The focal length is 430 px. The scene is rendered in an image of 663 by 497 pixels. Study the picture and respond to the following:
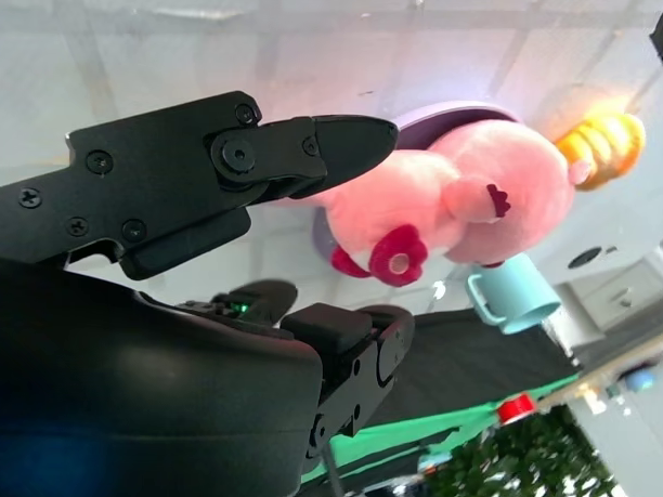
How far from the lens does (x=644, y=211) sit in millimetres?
657

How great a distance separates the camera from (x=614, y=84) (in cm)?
37.7

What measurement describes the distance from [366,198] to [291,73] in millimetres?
89

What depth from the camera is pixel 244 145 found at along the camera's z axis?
0.281 ft

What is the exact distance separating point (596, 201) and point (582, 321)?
187.2cm

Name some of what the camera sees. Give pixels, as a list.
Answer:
- doll [460,205]

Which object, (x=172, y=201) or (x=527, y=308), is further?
(x=527, y=308)

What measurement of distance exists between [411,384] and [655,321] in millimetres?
1708

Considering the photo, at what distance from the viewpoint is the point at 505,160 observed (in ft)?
0.893

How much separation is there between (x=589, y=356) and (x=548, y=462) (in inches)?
80.60

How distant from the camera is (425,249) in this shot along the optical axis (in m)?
0.262

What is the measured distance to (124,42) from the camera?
212mm

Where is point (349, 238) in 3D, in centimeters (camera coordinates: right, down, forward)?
(1.1, -0.6, 27.0)

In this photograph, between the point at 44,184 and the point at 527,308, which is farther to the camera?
the point at 527,308

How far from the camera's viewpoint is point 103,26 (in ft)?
0.665

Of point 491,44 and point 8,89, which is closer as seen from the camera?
point 8,89

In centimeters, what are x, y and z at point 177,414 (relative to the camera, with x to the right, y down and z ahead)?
(-2.2, 2.3, 6.0)

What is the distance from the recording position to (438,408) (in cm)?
94.5
